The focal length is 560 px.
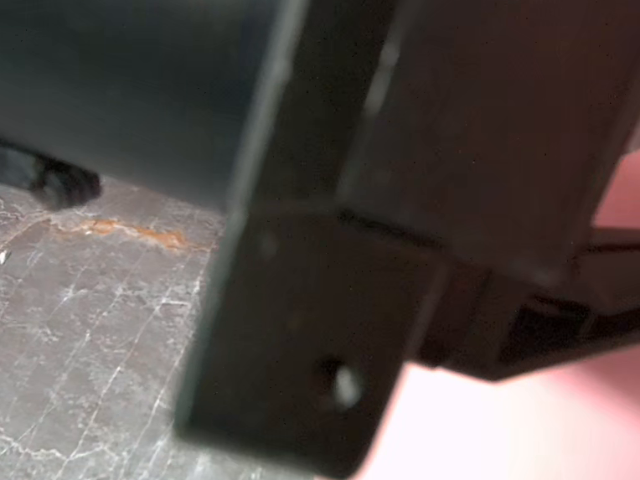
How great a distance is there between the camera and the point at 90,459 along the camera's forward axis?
0.469ft

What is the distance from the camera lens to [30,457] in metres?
0.152

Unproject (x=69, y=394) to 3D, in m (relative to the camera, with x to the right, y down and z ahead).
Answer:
(-0.069, 0.040, 0.160)

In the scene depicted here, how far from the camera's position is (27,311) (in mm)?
190

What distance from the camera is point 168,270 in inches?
6.78

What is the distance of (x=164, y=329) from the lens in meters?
0.158

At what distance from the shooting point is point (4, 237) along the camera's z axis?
222mm

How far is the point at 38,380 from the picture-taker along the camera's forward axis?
0.168 meters

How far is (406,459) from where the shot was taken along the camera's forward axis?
0.109 meters

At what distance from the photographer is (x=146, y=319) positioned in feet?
0.538
